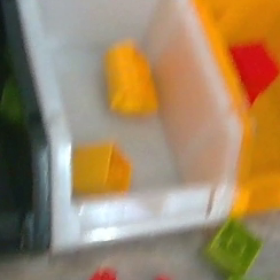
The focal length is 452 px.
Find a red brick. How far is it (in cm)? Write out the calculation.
Pixel: (256, 67)
Edge pixels: (248, 43), (266, 89)
Size in pixels = √((266 - 248)² + (89 - 43)²) = 49 px
Actual size ≈ 3.9 cm
Distance from the camera = focal length · actual size / size in pixels = 452 · 3.9 / 49 = 36.0 cm
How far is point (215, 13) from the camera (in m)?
0.37
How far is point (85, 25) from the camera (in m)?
0.34
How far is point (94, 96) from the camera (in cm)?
34.7
